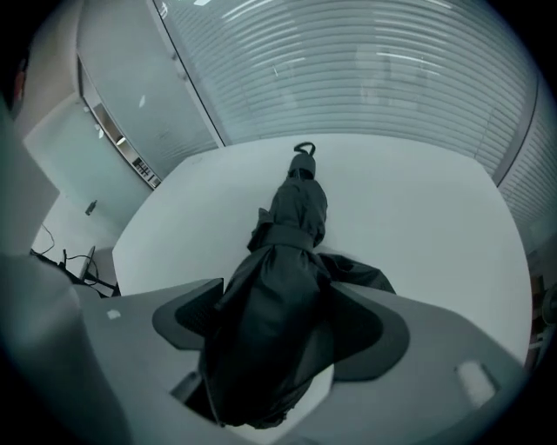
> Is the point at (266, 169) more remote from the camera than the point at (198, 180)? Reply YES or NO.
NO
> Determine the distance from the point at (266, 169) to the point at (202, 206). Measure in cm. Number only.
15.6
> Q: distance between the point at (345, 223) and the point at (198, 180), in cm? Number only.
37.6
